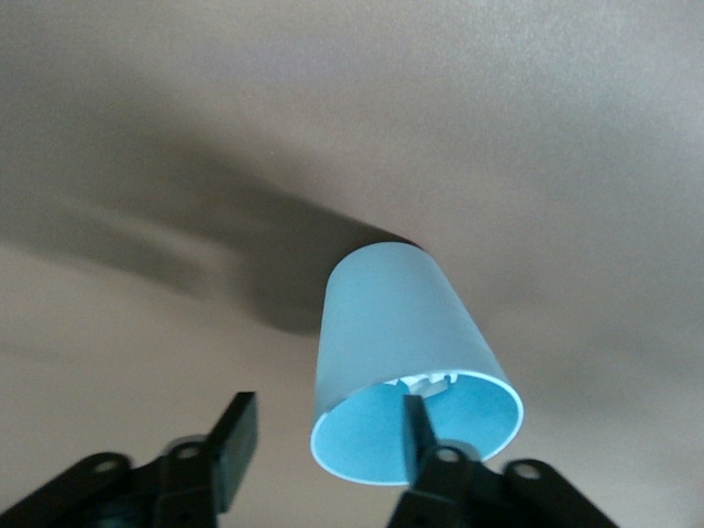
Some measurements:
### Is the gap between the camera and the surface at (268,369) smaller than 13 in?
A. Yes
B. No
A.

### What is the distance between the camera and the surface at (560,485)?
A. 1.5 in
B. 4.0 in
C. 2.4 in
B.

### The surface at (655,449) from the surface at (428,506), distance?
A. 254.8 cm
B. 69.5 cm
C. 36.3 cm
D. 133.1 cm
C.

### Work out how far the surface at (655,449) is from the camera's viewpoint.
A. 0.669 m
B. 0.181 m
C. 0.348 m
C.

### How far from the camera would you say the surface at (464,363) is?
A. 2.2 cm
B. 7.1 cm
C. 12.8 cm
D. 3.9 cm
C.

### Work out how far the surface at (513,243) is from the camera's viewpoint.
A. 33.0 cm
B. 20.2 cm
B.

